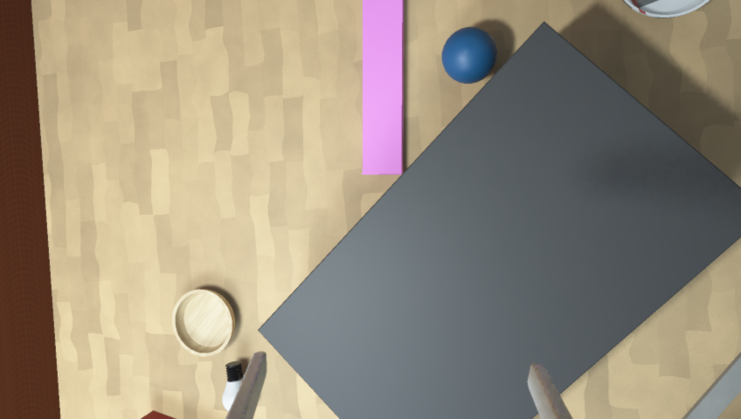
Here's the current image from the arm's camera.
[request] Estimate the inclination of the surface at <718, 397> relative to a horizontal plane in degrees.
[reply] 0 deg.
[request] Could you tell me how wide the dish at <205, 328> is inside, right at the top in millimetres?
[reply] 46 millimeters.
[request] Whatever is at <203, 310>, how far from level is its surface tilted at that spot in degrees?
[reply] 0 deg.
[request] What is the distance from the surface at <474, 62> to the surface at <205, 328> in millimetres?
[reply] 276 millimeters.
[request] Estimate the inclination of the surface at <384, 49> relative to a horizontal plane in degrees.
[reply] 0 deg.
